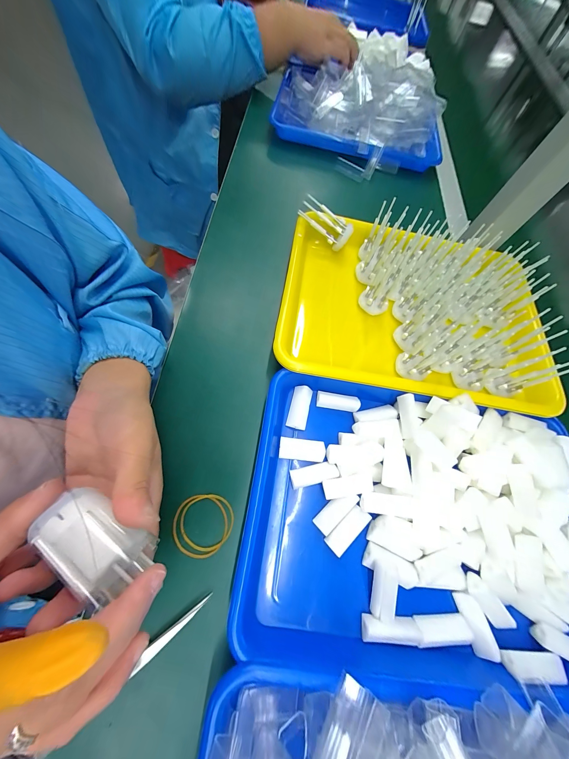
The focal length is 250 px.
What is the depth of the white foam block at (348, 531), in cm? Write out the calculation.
Endpoints: (363, 511), (330, 549)
Physical size ≈ 4.7 cm
Apparent size = √((363 − 330)² + (549 − 511)²) = 50 px
Distance = focal length × physical size ÷ apparent size = 250 × 4.7 ÷ 50 = 23.5 cm
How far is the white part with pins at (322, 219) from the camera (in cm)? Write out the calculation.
Endpoints: (298, 209), (345, 243)
Physical size ≈ 7.8 cm
Apparent size = √((345 − 298)² + (243 − 209)²) = 58 px
Distance = focal length × physical size ÷ apparent size = 250 × 7.8 ÷ 58 = 33.6 cm
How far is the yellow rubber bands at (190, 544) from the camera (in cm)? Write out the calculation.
Endpoints: (203, 493), (202, 559)
Physical size ≈ 6.1 cm
Apparent size = √((203 − 202)² + (559 − 493)²) = 66 px
Distance = focal length × physical size ÷ apparent size = 250 × 6.1 ÷ 66 = 23.1 cm
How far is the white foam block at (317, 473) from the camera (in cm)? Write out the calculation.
Endpoints: (290, 480), (338, 468)
Physical size ≈ 4.8 cm
Apparent size = √((338 − 290)² + (480 − 468)²) = 49 px
Distance = focal length × physical size ÷ apparent size = 250 × 4.8 ÷ 49 = 24.5 cm
